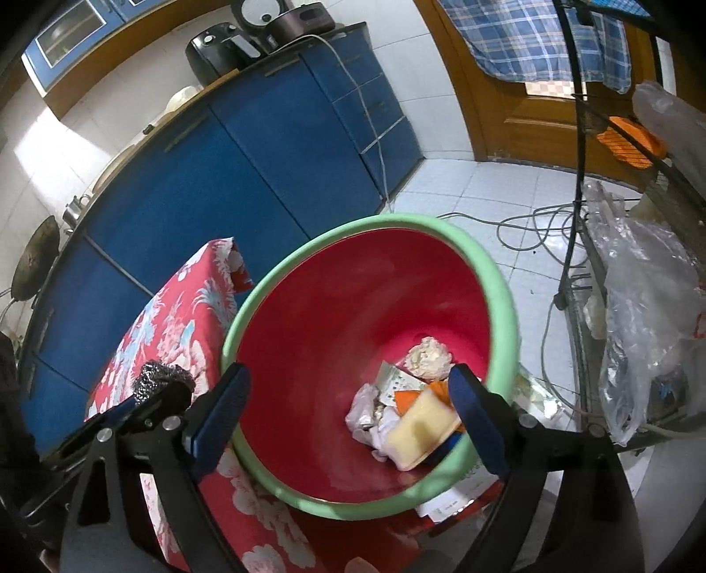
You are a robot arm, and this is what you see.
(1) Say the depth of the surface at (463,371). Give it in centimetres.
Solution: 10.1
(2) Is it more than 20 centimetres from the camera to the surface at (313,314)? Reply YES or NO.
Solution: YES
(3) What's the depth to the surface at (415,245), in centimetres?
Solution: 22.8
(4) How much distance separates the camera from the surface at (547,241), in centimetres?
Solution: 69.8
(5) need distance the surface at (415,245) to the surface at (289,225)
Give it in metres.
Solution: 0.698
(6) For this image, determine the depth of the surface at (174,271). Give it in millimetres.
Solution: 622
